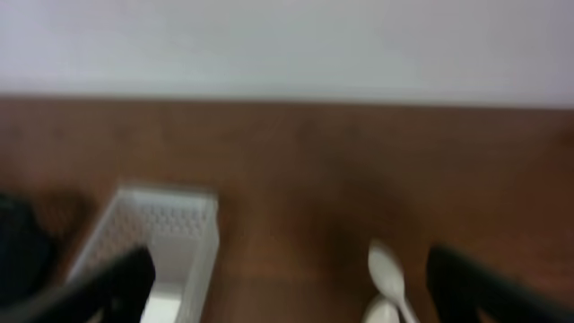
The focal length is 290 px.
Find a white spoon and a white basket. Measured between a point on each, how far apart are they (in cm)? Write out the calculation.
White spoon: at (387, 277), depth ≈ 36.0 cm
White basket: at (162, 219), depth ≈ 37.8 cm
Difference in the image plane ≈ 29.5 cm
Depth difference = 37.8 − 36.0 = 1.8 cm
Distance = √(difference in the image plane² + depth difference²) = √(29.5² + 1.8²) = 29.6 cm
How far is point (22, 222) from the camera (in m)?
0.354
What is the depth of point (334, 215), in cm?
41.2
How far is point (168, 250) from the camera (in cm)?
37.7
